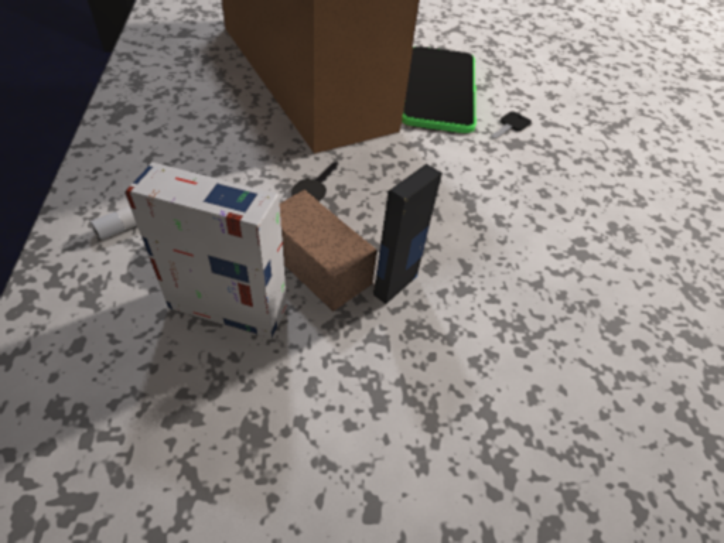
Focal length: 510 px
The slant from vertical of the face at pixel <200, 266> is 0°.
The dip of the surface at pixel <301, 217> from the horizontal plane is 0°.
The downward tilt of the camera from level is 50°.
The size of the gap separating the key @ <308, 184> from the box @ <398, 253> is 0.090 m.
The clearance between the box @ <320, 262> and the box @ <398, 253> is 0.006 m.
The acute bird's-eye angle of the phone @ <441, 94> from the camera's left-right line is 82°.
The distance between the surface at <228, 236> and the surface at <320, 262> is 0.072 m.
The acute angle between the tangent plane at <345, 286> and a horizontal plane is 90°.
